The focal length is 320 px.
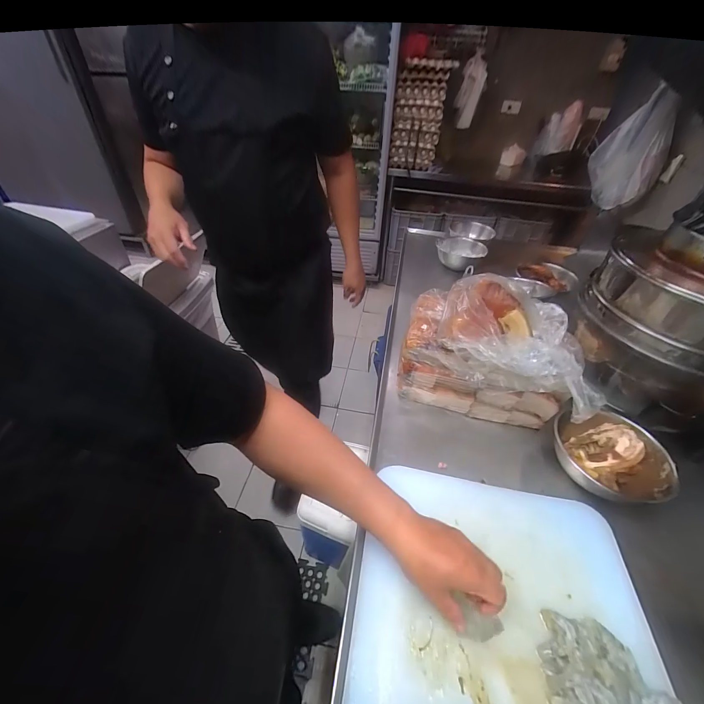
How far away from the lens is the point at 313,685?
93.3 centimetres

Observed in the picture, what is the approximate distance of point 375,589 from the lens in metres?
0.397

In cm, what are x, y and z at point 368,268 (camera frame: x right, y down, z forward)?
(12.6, -63.5, 247.8)

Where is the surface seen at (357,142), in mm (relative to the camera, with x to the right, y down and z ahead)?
(40, -1600, 2474)

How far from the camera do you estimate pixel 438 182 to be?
245.4cm

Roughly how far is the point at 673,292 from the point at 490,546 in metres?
0.470

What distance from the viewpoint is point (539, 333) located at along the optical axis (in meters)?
0.550

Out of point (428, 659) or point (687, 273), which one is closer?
point (428, 659)

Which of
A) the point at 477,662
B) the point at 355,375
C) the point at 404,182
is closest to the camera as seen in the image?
the point at 477,662

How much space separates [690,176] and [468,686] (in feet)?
4.260

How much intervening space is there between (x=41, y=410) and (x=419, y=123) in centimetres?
271.1

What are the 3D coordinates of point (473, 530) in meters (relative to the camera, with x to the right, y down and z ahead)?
(0.172, 0.253, 0.460)

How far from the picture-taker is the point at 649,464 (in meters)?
0.542

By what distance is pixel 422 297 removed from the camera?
0.648 meters

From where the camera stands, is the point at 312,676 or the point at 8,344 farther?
the point at 312,676

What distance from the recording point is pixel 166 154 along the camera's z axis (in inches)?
33.54

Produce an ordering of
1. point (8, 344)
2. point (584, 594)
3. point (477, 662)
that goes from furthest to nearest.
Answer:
point (584, 594)
point (477, 662)
point (8, 344)

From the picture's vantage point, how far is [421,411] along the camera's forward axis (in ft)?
2.189

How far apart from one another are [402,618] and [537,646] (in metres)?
0.155

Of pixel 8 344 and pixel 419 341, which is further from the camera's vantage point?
pixel 419 341

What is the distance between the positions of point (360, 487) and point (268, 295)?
2.524 ft

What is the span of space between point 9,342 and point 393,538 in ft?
1.185

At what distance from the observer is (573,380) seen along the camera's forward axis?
1.683 feet
